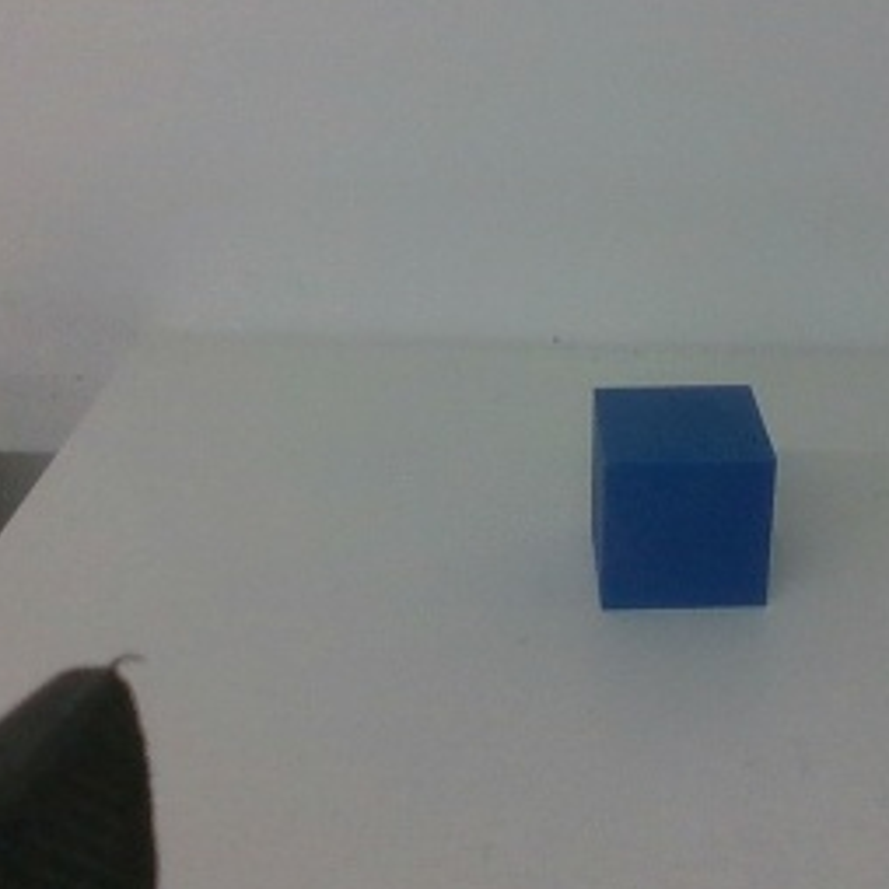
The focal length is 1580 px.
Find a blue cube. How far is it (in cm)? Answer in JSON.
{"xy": [684, 491], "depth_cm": 44.3}
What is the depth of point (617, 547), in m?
0.451
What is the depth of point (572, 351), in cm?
63.0
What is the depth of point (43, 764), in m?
0.101
